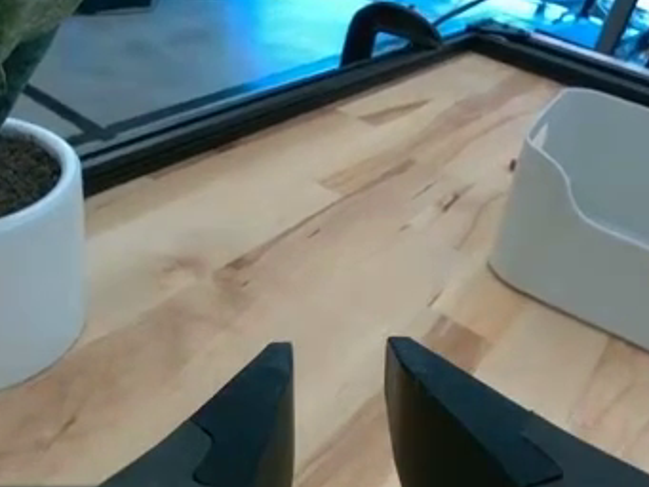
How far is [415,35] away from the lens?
658 millimetres

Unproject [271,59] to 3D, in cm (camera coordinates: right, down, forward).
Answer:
(-28.0, -93.6, 316.2)

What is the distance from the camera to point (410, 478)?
0.301 feet

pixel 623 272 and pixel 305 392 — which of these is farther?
pixel 623 272

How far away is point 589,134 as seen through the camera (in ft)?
1.462

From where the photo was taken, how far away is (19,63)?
19.5 cm

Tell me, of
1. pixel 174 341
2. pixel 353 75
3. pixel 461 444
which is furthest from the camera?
pixel 353 75

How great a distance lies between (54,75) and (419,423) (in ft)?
9.246

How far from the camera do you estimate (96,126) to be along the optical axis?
2.240 metres

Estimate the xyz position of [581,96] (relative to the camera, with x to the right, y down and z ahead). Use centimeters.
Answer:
(17.3, -10.0, 43.2)

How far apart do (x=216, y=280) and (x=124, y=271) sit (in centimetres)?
4.5

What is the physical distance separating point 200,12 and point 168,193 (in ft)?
11.716

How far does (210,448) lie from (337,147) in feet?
1.329

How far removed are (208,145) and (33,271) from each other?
222 millimetres

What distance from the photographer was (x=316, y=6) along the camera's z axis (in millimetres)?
4123

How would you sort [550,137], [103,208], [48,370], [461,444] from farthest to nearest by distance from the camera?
[550,137] > [103,208] > [48,370] > [461,444]

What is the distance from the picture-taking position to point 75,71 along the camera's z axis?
2621 millimetres

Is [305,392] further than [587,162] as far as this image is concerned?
No

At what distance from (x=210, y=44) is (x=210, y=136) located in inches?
117.57

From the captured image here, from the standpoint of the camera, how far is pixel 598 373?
0.998ft

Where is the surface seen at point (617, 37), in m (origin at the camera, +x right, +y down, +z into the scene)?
(0.930, -0.658, 2.047)

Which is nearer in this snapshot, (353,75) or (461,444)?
(461,444)

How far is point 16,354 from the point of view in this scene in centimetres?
22.1
